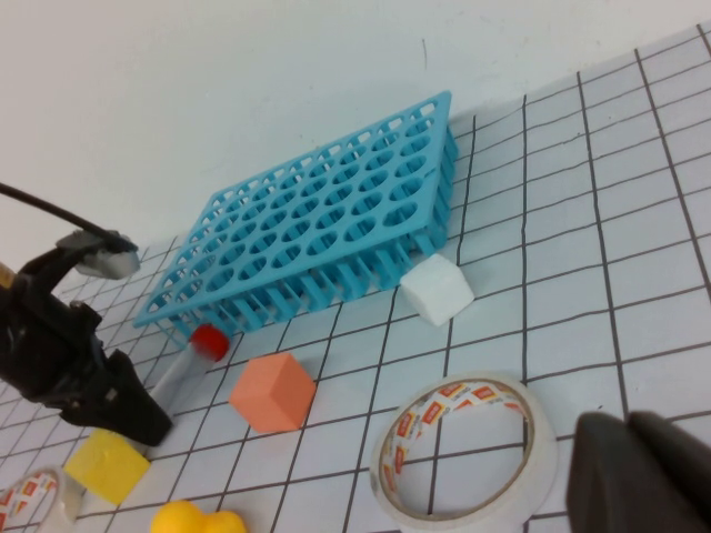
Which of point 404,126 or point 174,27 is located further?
point 174,27

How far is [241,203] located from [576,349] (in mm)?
372

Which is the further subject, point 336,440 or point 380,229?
point 380,229

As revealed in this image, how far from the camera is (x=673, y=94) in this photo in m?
0.488

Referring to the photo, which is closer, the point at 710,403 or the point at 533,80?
the point at 710,403

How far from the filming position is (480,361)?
1.259 feet

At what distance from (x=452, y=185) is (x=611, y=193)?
0.139 meters

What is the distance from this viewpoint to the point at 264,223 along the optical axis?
0.558m

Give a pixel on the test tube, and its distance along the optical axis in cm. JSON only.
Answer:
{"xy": [187, 370], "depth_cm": 52.3}

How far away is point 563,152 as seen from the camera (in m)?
0.502

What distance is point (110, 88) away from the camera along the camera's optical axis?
70.2 centimetres

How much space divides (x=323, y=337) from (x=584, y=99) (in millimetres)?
286

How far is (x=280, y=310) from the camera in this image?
513mm

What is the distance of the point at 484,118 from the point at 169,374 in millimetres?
352

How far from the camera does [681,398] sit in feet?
1.003

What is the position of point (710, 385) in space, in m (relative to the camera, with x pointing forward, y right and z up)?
(0.303, 0.163, -0.050)

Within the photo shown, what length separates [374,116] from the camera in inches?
25.83

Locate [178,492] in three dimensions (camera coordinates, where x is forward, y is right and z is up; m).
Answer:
(0.429, -0.107, -0.138)
